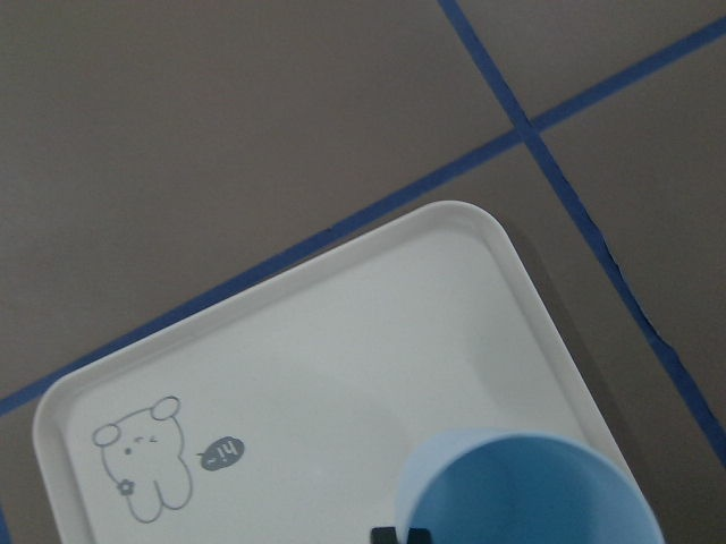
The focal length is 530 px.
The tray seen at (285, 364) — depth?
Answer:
315 millimetres.
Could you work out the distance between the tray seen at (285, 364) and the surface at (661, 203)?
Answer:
236 millimetres.
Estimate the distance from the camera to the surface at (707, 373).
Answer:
281 millimetres.
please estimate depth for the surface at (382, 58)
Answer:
340 millimetres.
